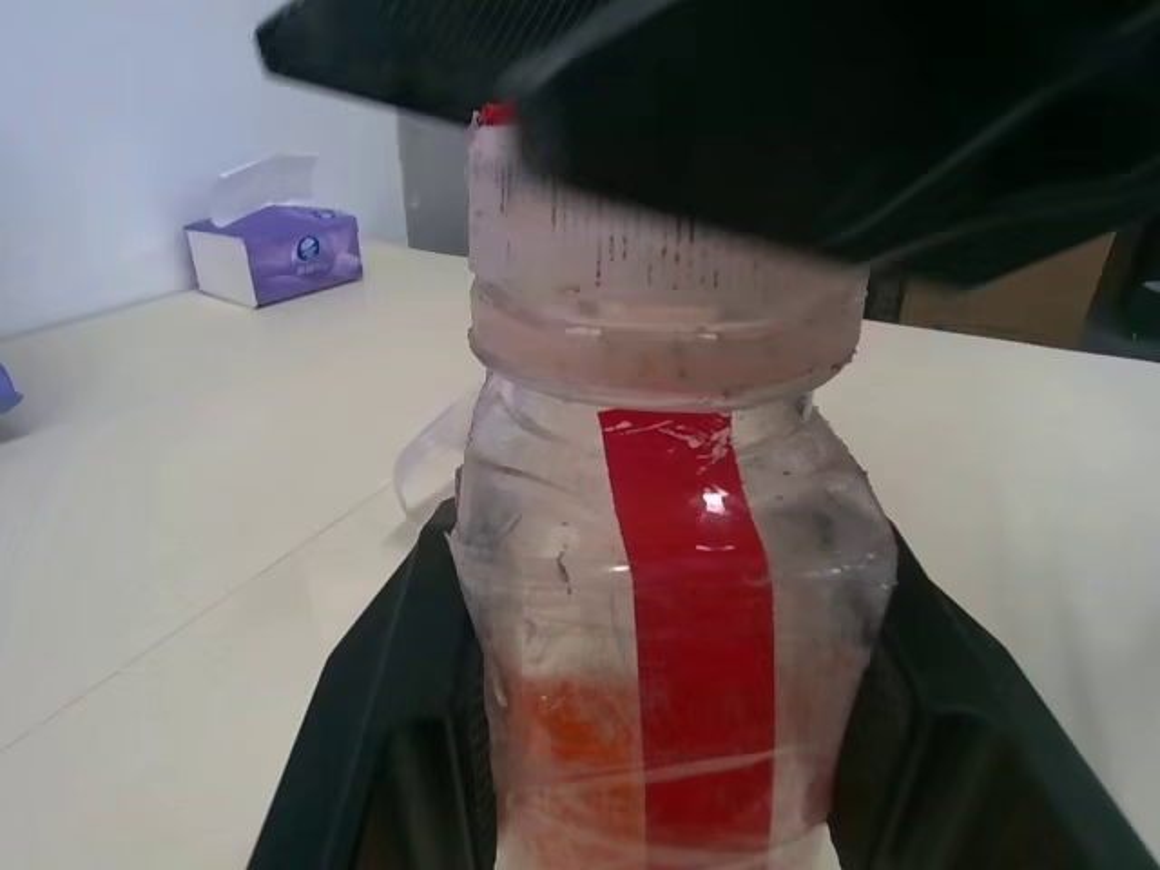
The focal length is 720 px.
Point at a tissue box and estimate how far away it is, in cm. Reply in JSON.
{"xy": [283, 252], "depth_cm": 60.9}
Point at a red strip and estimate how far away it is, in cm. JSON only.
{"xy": [702, 589], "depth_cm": 5.7}
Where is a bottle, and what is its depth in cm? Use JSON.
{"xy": [698, 470], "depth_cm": 5.9}
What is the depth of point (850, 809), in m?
0.066
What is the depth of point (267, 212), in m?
0.617
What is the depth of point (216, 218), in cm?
59.7
